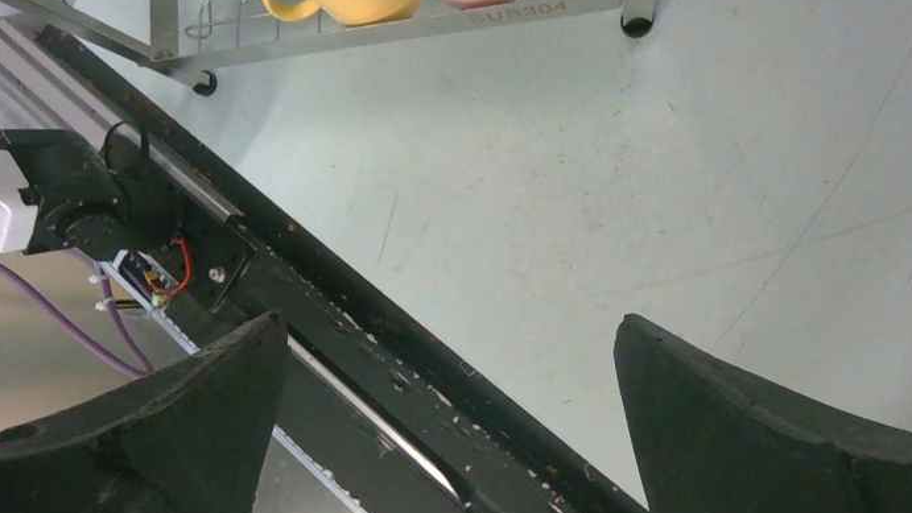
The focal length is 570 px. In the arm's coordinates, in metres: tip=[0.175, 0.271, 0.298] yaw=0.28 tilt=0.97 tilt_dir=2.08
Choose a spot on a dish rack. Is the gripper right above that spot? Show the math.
Dish rack: pixel (231, 34)
Going straight down, the gripper lands at: (574, 294)
Error right in the picture ≈ -0.272 m
Error up in the picture ≈ 0.215 m
Picture right, in the arm's axes = (cos(yaw), sin(yaw)) = (cos(0.28), sin(0.28)) = (0.961, 0.276)
Picture up, in the arm's axes = (-sin(yaw), cos(yaw)) = (-0.276, 0.961)
Move = error right * picture right + error up * picture up = -0.272 * (0.961, 0.276) + 0.215 * (-0.276, 0.961) = (-0.321, 0.132) m
Goal = tip + move = (0.175, 0.271) + (-0.321, 0.132) = (-0.146, 0.403) m
Length of the move = sqrt((-0.321)^2 + 0.132^2) = 0.347 m
Lined up (within 0.02 m)? 0.347 >= 0.02, so no
